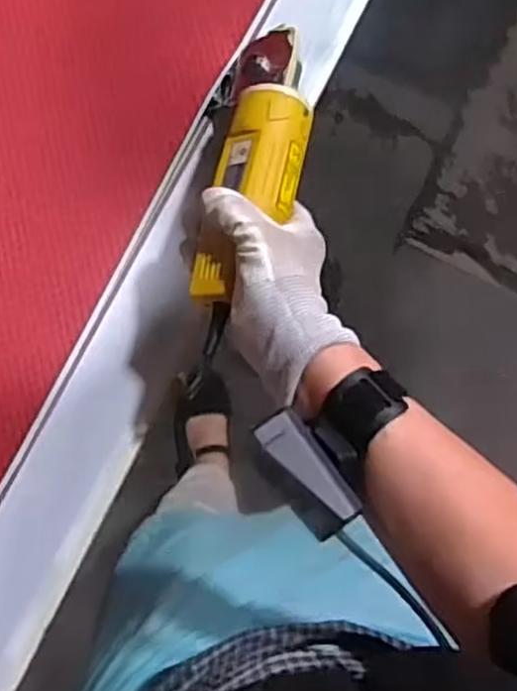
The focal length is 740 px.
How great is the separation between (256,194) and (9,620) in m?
0.383

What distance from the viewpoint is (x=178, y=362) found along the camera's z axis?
617 mm

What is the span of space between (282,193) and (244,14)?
187mm

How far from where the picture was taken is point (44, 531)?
1.954 feet

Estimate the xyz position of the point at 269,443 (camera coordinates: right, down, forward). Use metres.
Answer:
(0.006, 0.053, 0.422)

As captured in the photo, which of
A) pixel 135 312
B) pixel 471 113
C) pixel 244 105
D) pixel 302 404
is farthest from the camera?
pixel 471 113

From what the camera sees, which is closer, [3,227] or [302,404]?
[302,404]

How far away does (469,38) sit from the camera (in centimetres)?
139.1

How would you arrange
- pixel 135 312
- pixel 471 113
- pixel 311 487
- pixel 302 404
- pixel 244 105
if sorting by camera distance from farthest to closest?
pixel 471 113 → pixel 135 312 → pixel 244 105 → pixel 302 404 → pixel 311 487

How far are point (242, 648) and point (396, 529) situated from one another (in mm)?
159

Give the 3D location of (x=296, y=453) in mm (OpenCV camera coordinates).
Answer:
(20, 58, 420)

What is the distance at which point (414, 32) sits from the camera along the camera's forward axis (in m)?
1.374

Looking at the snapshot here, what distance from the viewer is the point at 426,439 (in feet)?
1.380

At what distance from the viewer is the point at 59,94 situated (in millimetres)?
579

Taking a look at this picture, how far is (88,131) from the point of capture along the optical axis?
22.73 inches

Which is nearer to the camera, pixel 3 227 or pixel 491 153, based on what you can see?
pixel 3 227

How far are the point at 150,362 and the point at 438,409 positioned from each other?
1.054m

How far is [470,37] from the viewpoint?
4.564 ft

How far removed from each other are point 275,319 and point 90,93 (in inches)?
10.65

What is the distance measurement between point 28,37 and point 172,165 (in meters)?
0.167

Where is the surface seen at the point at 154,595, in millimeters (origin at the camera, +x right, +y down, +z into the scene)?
(-99, 228, 720)

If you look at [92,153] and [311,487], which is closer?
[311,487]

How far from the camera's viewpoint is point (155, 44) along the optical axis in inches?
22.88
